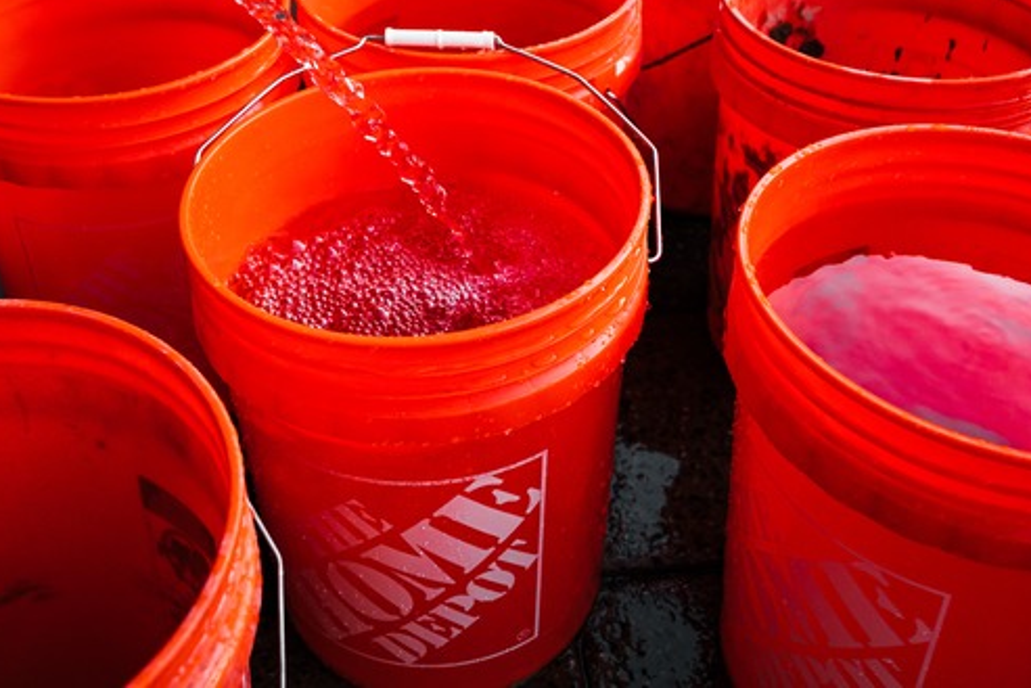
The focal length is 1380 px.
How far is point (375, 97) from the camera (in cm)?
104.1
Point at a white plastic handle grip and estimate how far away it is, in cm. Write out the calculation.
Location: (442, 38)
Edges: (385, 36), (496, 40)
Apparent size = √((496 − 385)² + (40 − 36)²) = 111 px
Physical size ≈ 8.4 cm
Distance from the camera = focal length × physical size / apparent size = 1380 × 8.4 / 111 = 104.4 cm
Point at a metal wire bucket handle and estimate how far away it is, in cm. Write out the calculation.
Location: (473, 44)
Edges: (285, 74), (653, 145)
Apparent size = √((653 − 285)² + (145 − 74)²) = 375 px
Physical size ≈ 28.5 cm
Distance from the camera = focal length × physical size / apparent size = 1380 × 28.5 / 375 = 104.9 cm
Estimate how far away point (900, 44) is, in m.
1.223
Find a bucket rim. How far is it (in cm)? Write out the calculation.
Location: (465, 333)
Edges: (185, 241), (649, 208)
Apparent size = √((649 − 185)² + (241 − 208)²) = 465 px
Physical size ≈ 27.8 cm
Distance from the camera = focal length × physical size / apparent size = 1380 × 27.8 / 465 = 82.5 cm
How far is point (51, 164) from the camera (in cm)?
106.3
